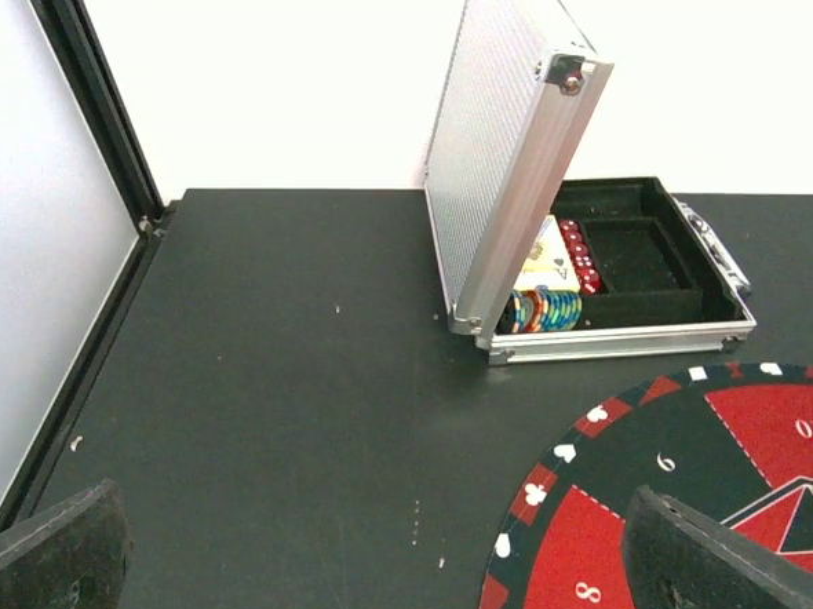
1. Find the left/right offset of the case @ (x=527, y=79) relative to the tips of the gripper. A rough figure will do. Reply in plain English.
8cm to the right.
2. How far forward must the end effector still travel before its fingertips draw level with the case? A rough figure will do. Reply in plain English.
Around 24cm forward.
